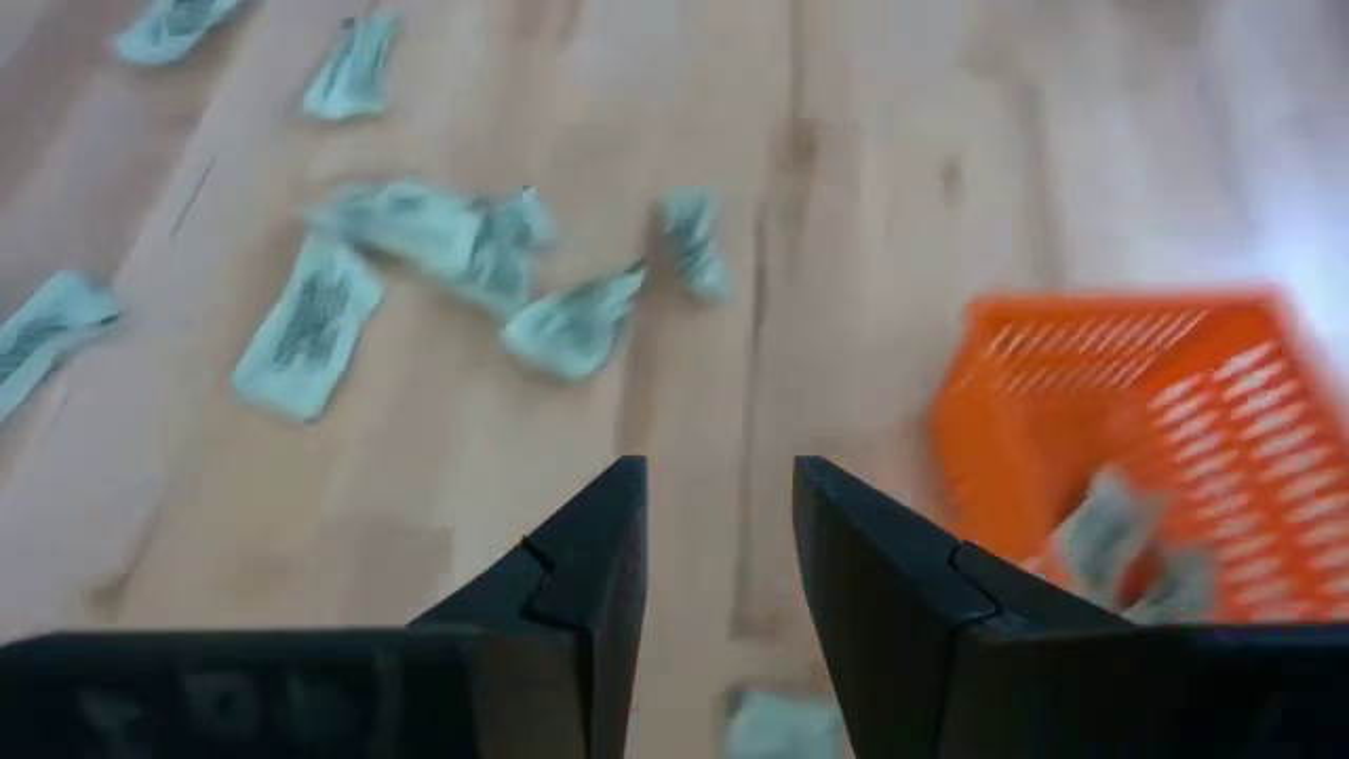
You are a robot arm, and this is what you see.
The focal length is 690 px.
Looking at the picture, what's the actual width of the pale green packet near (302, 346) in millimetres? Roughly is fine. 31 mm
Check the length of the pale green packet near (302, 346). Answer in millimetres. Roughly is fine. 58 mm
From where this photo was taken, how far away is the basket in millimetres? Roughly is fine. 247 mm
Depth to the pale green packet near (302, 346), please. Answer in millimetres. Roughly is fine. 223 mm
